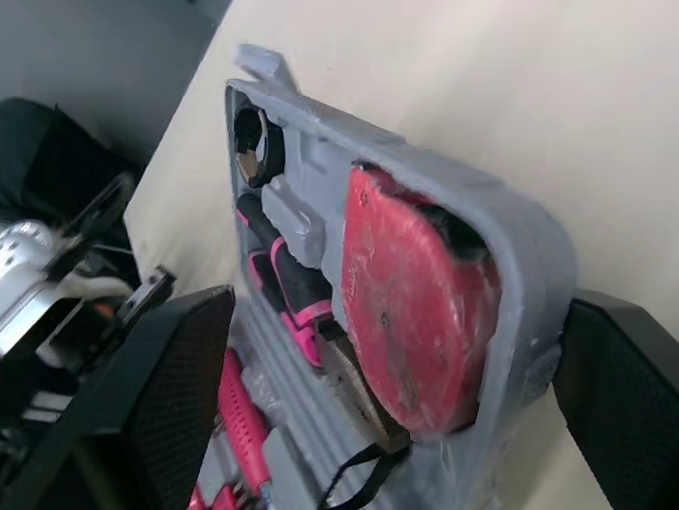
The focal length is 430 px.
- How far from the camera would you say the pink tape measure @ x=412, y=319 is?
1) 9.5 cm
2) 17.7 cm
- 1
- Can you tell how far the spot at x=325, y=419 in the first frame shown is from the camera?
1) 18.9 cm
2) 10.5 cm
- 1
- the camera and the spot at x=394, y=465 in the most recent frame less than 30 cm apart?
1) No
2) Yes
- 2
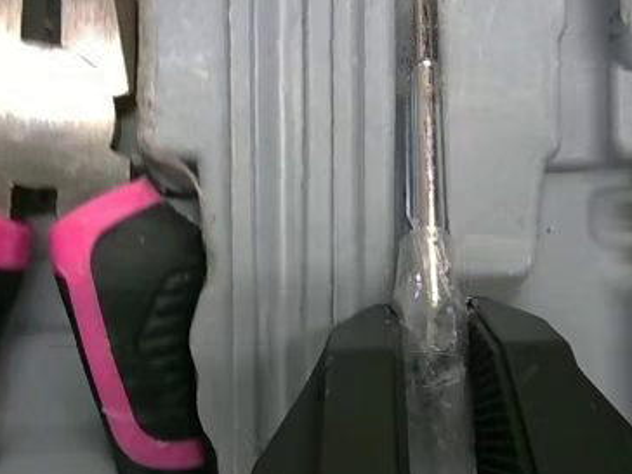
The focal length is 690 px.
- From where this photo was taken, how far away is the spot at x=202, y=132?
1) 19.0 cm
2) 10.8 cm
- 2
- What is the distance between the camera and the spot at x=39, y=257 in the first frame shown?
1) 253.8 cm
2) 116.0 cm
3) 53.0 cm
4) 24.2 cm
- 4
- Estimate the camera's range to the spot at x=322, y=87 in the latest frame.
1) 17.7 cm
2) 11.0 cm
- 2
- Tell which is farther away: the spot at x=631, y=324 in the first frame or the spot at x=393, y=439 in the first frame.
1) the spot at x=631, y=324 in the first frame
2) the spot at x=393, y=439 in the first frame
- 2
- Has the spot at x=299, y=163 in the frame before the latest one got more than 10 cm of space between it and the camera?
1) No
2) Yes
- 2
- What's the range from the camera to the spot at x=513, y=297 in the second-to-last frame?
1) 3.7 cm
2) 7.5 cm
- 2
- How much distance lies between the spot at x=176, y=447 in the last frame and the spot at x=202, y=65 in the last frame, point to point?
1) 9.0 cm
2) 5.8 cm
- 2
